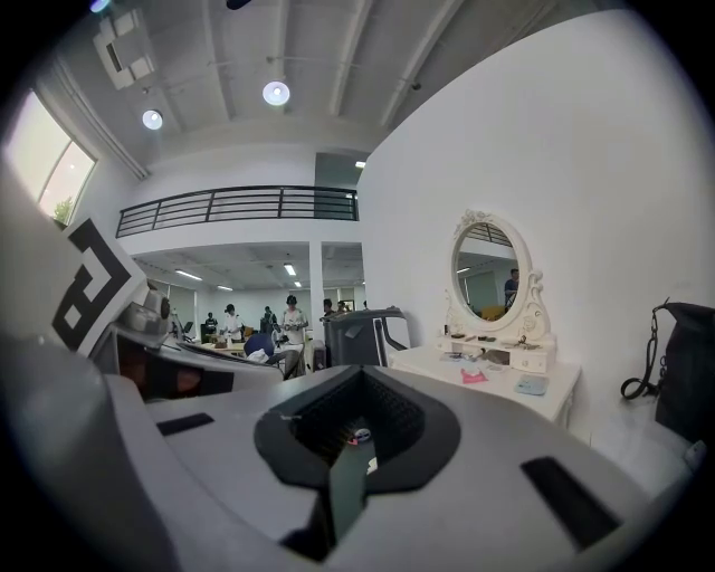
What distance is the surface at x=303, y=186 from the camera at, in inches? 123.6
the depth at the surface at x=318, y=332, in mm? 2679
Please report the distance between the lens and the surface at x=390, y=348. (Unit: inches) 50.8
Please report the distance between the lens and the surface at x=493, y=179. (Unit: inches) 27.0
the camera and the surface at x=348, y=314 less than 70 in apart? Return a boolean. True
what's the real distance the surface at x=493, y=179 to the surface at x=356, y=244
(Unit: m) 2.558
